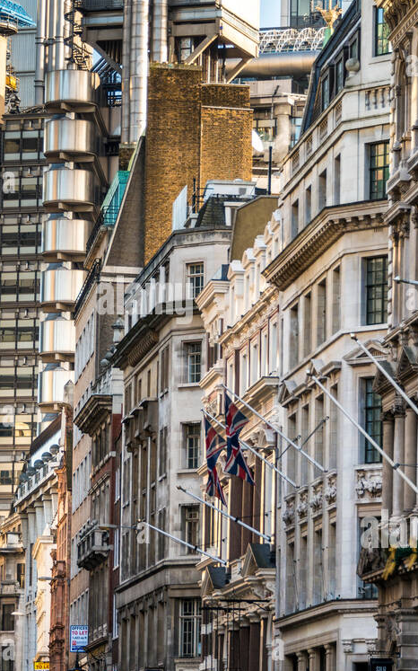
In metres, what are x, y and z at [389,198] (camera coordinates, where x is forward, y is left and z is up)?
(56.74, -4.72, 3.56)

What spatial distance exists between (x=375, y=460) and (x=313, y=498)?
470 centimetres

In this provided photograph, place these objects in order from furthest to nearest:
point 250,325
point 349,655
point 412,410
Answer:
point 250,325, point 349,655, point 412,410

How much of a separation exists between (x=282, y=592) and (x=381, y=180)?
15.1 metres

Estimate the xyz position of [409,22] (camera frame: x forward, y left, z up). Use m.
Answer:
(55.64, -5.13, 8.00)

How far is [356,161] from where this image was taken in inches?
2467

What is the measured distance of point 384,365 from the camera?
180ft

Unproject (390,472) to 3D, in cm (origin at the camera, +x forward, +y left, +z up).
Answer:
(5487, -459, -347)

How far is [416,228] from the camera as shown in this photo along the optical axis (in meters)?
53.3

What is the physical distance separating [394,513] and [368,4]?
1615 centimetres

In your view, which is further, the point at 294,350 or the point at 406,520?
the point at 294,350

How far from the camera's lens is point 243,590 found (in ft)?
241

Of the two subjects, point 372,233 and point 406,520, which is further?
point 372,233

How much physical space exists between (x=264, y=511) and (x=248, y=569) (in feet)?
7.91

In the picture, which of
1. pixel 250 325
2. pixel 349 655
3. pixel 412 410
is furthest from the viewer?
pixel 250 325

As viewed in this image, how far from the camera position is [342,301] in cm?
6302

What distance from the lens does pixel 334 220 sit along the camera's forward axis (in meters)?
62.8

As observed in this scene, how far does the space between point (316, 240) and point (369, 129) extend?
4.34 meters

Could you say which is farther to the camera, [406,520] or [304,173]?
[304,173]

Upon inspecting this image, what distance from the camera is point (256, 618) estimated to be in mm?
73740

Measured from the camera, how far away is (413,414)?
5251cm

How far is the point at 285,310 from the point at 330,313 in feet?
21.5

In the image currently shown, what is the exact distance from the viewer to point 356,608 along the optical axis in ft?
201
